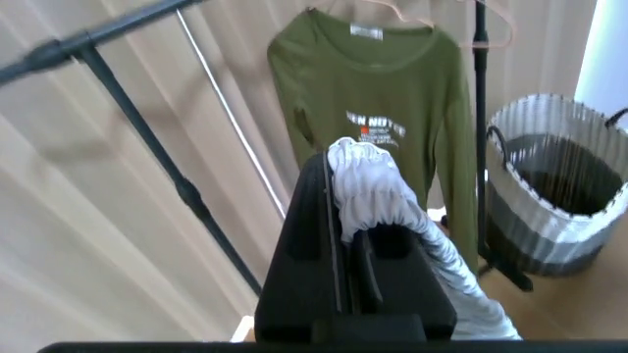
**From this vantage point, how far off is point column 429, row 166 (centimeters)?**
About 65.3 cm

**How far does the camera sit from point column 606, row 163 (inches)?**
About 36.8 in

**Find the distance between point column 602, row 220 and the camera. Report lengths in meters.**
About 0.729 m

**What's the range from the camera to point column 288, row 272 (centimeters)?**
About 7.8 cm

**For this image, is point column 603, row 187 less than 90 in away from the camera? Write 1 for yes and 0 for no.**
1

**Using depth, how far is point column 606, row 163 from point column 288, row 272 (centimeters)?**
About 122.9 cm

